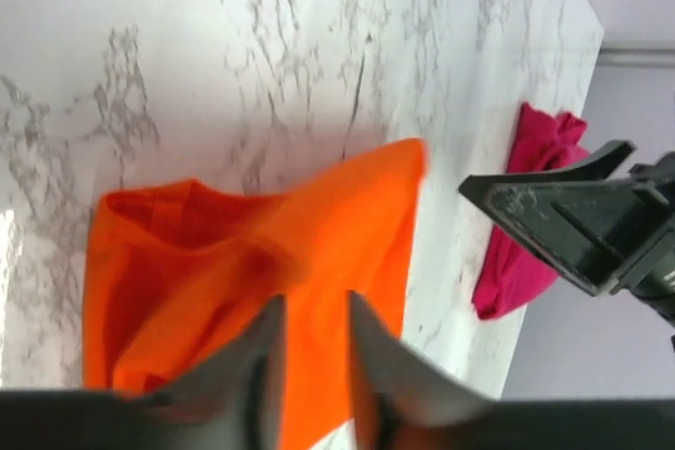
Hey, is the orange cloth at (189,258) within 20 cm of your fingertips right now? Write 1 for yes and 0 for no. 1
